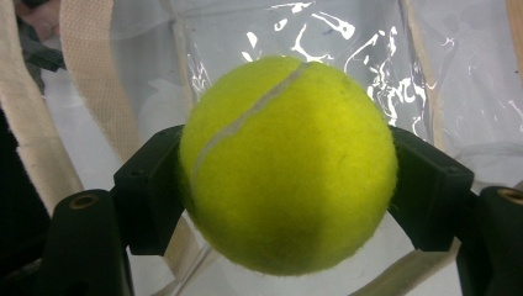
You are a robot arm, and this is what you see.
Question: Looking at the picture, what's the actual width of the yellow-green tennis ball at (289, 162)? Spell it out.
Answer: six centimetres

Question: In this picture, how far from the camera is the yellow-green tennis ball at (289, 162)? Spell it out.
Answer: seven centimetres

